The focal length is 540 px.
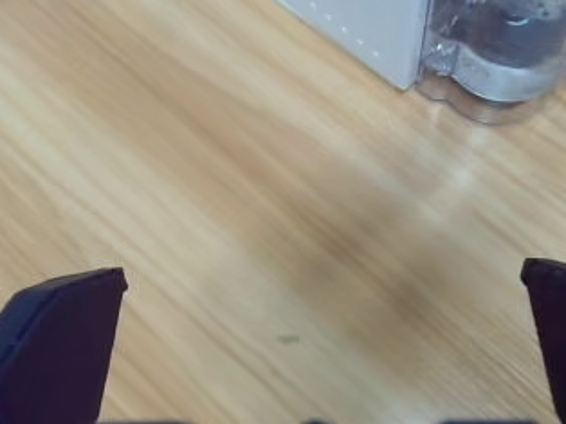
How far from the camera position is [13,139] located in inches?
14.09

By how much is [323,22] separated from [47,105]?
0.590 feet

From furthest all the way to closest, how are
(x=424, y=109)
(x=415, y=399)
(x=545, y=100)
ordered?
(x=424, y=109) → (x=545, y=100) → (x=415, y=399)

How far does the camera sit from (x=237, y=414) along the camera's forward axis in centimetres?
28.3

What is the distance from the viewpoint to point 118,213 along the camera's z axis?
1.086 ft

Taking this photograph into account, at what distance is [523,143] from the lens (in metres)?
0.307

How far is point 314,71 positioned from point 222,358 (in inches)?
7.09

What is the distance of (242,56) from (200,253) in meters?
0.126

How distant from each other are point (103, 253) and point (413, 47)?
8.18 inches

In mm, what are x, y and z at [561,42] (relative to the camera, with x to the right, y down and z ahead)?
(123, -74, 244)

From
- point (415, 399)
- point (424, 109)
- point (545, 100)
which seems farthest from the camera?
point (424, 109)

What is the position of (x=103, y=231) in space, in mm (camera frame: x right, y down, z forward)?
(-107, 13, 329)

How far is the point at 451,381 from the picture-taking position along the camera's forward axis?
271 mm

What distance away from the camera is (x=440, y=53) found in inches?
11.24

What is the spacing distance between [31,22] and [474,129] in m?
0.293

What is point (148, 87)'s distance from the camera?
35.5cm

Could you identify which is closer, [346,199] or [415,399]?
[415,399]

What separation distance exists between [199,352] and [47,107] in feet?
0.611

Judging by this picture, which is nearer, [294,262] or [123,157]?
[294,262]

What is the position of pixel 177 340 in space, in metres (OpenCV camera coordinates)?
(-0.060, 0.073, 0.301)

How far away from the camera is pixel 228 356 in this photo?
0.294 metres

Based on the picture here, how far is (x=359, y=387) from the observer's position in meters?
0.277
